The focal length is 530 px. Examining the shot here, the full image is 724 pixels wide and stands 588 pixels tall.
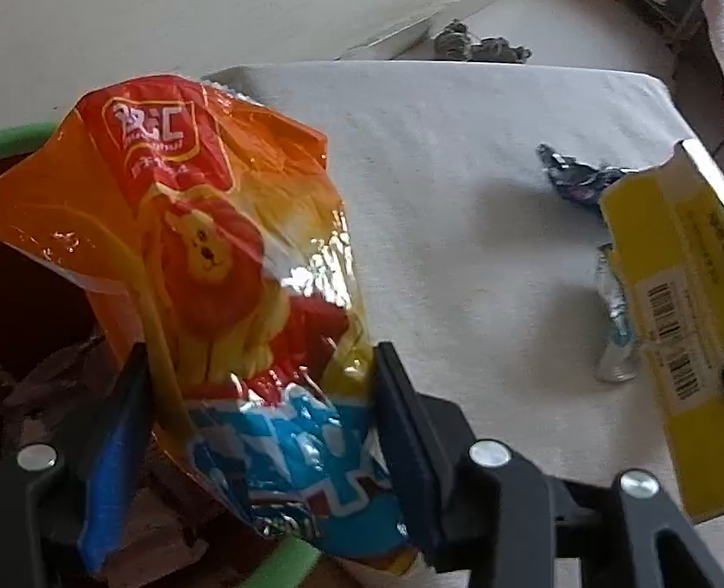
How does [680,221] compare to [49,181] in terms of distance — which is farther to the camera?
[680,221]

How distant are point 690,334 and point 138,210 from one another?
0.534ft

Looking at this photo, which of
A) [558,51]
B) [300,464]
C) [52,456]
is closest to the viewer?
[52,456]

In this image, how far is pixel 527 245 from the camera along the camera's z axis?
33.1 cm

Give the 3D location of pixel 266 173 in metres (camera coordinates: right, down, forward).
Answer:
(-0.022, -0.028, 0.120)

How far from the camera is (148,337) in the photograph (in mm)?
98

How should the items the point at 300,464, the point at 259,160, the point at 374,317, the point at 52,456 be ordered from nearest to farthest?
the point at 52,456 → the point at 300,464 → the point at 259,160 → the point at 374,317

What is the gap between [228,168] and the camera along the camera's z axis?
0.114 metres

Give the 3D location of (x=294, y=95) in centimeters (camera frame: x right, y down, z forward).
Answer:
(-4.1, -12.8, 32.1)

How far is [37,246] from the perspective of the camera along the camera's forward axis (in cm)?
10.1

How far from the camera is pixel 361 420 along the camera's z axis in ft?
0.343

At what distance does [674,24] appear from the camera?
2.007 metres

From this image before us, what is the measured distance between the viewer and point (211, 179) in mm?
108

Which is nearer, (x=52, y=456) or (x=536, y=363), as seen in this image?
(x=52, y=456)

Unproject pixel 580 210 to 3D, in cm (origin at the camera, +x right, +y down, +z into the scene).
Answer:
(16.6, -5.7, 36.9)

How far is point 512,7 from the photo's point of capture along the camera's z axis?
154.6 cm

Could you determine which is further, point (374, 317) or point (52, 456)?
point (374, 317)

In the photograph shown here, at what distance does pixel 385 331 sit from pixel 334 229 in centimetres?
15.0

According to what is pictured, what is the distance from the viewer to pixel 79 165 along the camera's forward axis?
0.343 ft

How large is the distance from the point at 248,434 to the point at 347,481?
0.022 meters

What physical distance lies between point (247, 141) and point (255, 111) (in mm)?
14

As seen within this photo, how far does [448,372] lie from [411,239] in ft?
0.261

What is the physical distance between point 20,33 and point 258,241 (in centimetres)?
42.1
